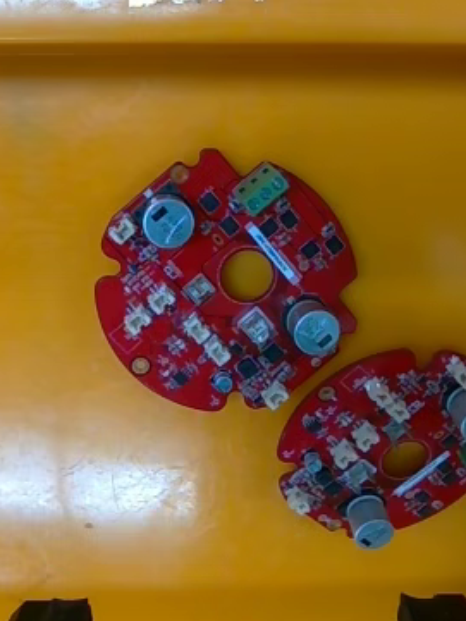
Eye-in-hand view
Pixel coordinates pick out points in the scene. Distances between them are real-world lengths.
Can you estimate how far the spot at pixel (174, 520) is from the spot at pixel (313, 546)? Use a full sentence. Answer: The straight-line distance between the spot at pixel (313, 546) and the spot at pixel (174, 520) is 6.2 cm.
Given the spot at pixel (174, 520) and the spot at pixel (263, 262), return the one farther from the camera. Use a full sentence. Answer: Between the spot at pixel (174, 520) and the spot at pixel (263, 262), the more distant from the lens is the spot at pixel (174, 520).
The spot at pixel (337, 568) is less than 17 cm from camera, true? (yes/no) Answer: no
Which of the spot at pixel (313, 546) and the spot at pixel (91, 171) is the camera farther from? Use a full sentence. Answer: Seen from the camera, of the spot at pixel (313, 546) and the spot at pixel (91, 171) the further one is the spot at pixel (313, 546).
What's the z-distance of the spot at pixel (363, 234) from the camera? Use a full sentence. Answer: The camera is separated from the spot at pixel (363, 234) by 24.1 cm.
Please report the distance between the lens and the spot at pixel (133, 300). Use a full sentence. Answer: The image puts the spot at pixel (133, 300) at a depth of 23.6 cm.
